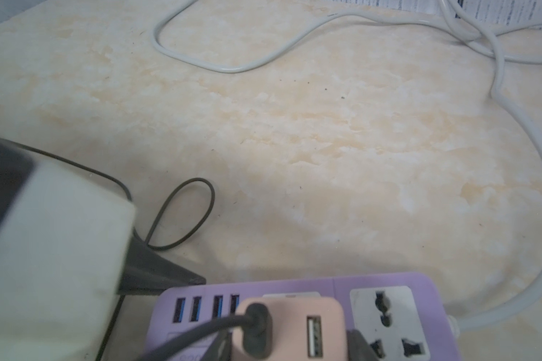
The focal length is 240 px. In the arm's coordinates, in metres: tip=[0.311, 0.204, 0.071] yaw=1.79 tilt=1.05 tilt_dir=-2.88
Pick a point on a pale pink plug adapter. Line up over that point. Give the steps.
Pale pink plug adapter: at (307, 359)
Spot straight below the gripper: (290, 330)
Error right in the picture ≈ 0.006 m
Error up in the picture ≈ -0.009 m
Picture right, in the arm's axes = (cos(yaw), sin(yaw)) = (cos(1.79), sin(1.79)) = (-0.217, 0.976)
Picture up, in the arm's axes = (-sin(yaw), cos(yaw)) = (-0.976, -0.217)
Move = error right × picture right + error up × picture up = 0.006 × (-0.217, 0.976) + (-0.009) × (-0.976, -0.217) = (0.007, 0.008) m
Goal = tip + move = (0.311, 0.204) + (0.007, 0.008) = (0.318, 0.212) m
Distance to move = √(0.007² + 0.008²) = 0.011 m
Lined up before moving (within 0.02 m)? 0.011 < 0.02, so yes
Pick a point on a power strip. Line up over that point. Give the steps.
Power strip: at (391, 303)
Spot straight below the gripper: (290, 330)
Error right in the picture ≈ 0.047 m
Error up in the picture ≈ 0.013 m
Picture right, in the arm's axes = (cos(yaw), sin(yaw)) = (cos(1.79), sin(1.79)) = (-0.217, 0.976)
Picture up, in the arm's axes = (-sin(yaw), cos(yaw)) = (-0.976, -0.217)
Move = error right × picture right + error up × picture up = 0.047 × (-0.217, 0.976) + 0.013 × (-0.976, -0.217) = (-0.023, 0.043) m
Goal = tip + move = (0.311, 0.204) + (-0.023, 0.043) = (0.288, 0.247) m
Distance to move = √((-0.023)² + 0.043²) = 0.049 m
Lined up before moving (within 0.02 m)? 0.049 ≥ 0.02, so no
